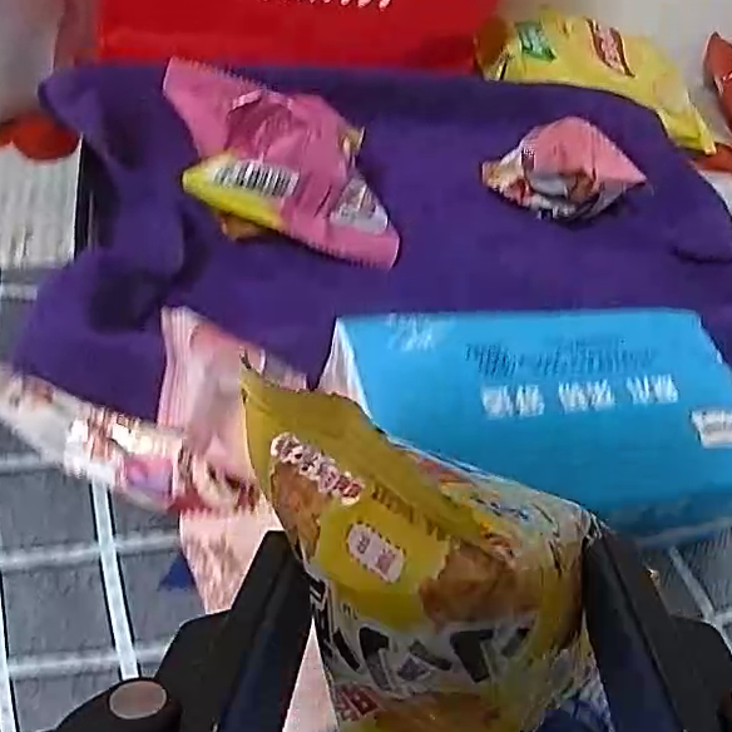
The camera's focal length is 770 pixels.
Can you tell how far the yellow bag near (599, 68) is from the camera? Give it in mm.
505 mm
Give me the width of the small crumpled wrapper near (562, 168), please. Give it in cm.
6.4 cm
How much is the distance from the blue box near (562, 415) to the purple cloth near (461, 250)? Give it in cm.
15.2 cm
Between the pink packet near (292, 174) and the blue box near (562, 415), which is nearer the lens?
the blue box
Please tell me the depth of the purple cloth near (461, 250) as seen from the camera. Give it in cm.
38.2 cm
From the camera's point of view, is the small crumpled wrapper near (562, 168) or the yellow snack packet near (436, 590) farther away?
the small crumpled wrapper
